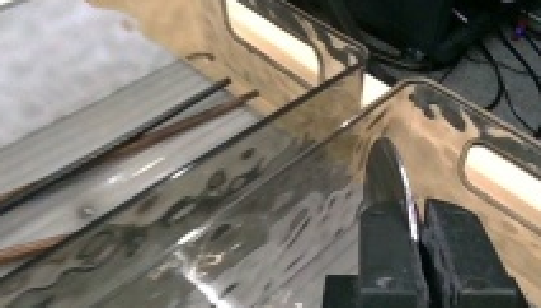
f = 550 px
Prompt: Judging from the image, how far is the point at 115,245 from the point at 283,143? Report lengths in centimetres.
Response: 8.1 centimetres.

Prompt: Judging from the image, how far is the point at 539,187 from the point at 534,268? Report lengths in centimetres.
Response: 4.6 centimetres.

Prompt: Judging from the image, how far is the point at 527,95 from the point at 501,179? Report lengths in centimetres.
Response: 126.7 centimetres.

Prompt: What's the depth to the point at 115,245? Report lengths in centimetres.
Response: 20.6 centimetres.

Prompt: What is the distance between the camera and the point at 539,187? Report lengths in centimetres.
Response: 22.2 centimetres.

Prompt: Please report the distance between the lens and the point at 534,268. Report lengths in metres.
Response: 0.243 metres.

